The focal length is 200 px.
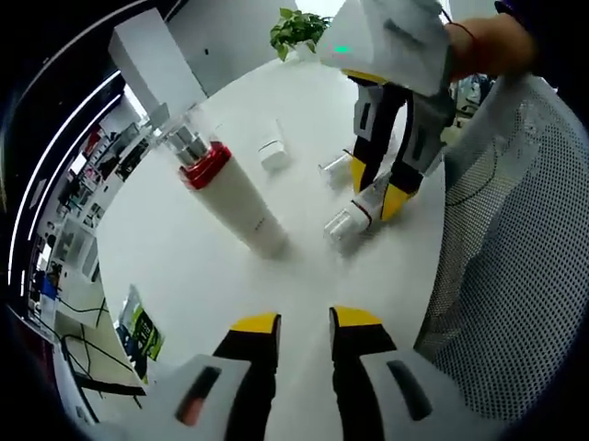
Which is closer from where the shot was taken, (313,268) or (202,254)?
(313,268)

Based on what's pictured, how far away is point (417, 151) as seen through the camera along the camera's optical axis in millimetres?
119

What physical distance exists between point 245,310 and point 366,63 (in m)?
0.226

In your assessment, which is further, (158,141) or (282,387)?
(282,387)

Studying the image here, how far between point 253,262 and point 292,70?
0.921 m

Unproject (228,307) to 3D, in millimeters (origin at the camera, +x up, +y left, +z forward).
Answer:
(-97, 77, 193)

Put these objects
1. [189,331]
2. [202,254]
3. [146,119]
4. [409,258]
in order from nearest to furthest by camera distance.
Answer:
[409,258], [189,331], [202,254], [146,119]

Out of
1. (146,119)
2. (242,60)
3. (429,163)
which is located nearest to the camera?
(429,163)

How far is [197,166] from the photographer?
11.3 cm

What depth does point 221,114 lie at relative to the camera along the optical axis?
0.594 m

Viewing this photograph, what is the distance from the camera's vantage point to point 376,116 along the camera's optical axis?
0.138m

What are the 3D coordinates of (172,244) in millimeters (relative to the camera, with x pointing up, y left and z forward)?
(-41, 213, 279)

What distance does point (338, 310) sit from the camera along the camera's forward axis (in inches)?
4.00

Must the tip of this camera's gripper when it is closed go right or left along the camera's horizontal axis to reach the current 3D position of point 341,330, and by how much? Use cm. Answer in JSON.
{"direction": "right", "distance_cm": 2.3}

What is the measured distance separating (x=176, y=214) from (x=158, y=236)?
58 millimetres

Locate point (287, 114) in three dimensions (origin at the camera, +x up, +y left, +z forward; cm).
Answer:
(24.8, 2.4, 40.3)

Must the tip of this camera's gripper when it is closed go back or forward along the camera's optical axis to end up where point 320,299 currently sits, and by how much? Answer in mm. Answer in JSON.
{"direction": "forward", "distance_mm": 48}

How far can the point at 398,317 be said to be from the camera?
140 millimetres

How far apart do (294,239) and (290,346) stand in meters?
0.116

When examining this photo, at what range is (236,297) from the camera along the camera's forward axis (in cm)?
19.7

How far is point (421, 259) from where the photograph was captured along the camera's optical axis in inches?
6.30

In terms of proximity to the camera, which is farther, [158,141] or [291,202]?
[291,202]

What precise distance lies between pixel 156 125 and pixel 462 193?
2487 mm

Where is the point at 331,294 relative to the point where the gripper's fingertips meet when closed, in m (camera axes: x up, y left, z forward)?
(-0.019, -0.034, 0.048)

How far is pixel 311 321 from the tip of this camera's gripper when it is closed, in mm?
60

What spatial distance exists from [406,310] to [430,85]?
0.565 feet

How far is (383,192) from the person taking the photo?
0.178m
